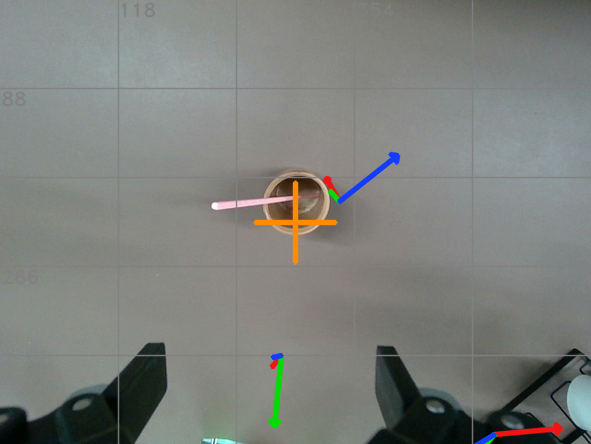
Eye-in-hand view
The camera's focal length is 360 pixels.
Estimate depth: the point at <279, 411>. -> 0.644 m
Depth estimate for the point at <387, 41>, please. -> 0.523 m
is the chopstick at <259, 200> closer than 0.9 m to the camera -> yes
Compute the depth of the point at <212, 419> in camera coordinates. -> 0.648 m
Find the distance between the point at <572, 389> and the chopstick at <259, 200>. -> 0.602 m
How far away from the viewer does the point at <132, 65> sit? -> 0.534 m
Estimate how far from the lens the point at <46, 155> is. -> 0.561 m
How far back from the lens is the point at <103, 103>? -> 0.545 m
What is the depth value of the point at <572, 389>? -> 0.582 m
